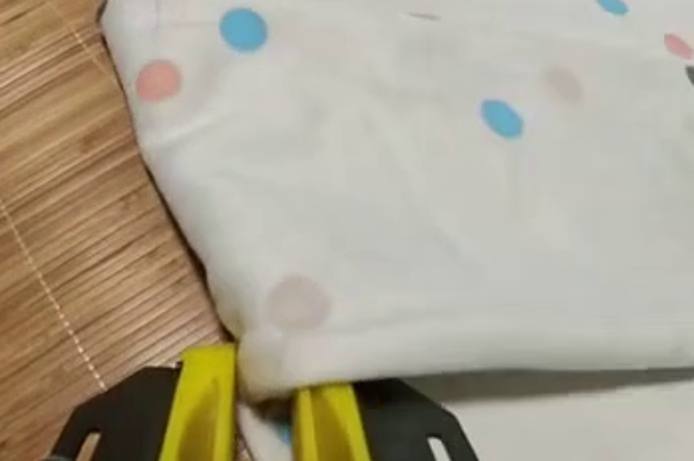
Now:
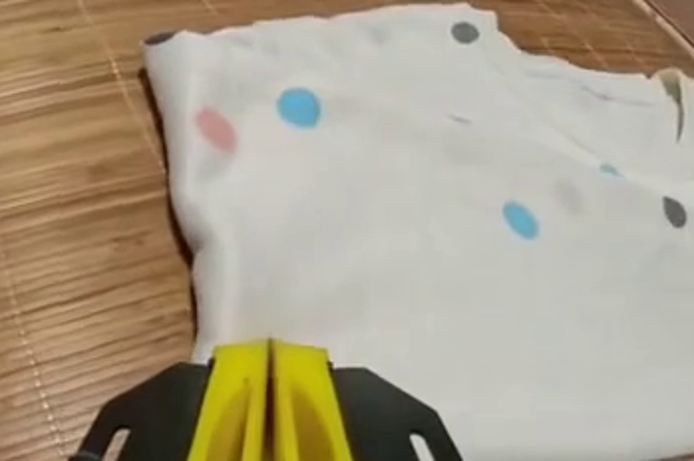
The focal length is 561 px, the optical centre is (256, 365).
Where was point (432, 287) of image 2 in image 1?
[428, 167]
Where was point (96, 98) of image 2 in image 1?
[69, 72]
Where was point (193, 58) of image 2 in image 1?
[145, 8]
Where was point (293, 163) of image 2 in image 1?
[270, 90]
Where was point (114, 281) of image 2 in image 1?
[127, 237]
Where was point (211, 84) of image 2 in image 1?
[166, 33]
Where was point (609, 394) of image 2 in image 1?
[633, 235]
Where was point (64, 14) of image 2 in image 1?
[19, 0]
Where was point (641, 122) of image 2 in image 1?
out of view
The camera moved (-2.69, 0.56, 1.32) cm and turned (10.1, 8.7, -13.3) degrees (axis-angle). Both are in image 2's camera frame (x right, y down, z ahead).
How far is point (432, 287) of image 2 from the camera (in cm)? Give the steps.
Match in image 1: (428, 167)
Lens distortion: too large to triangulate
Depth by eye ≈ 25.0 cm
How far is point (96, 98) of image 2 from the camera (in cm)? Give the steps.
Match in image 1: (69, 72)
Lens distortion: too large to triangulate
Depth by eye ≈ 28.2 cm
